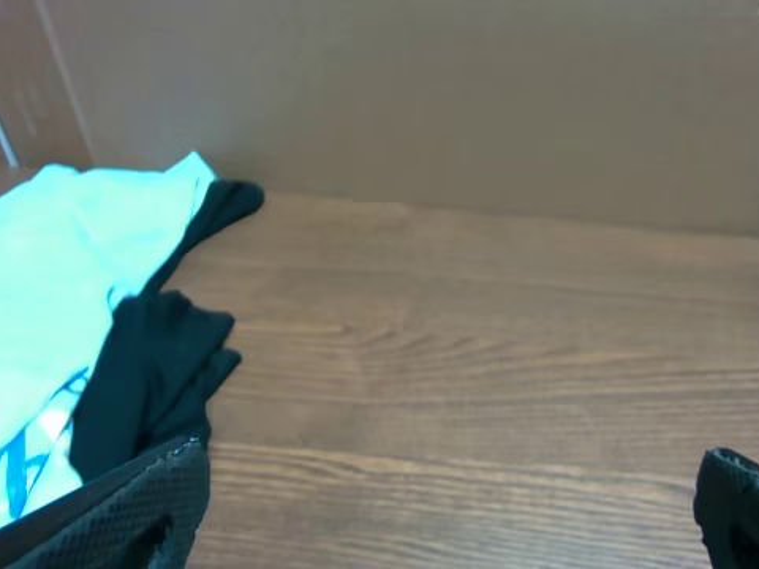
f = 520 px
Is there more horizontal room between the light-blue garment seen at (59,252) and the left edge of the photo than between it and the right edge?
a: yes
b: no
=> b
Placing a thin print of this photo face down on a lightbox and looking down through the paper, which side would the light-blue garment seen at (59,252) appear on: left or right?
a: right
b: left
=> a
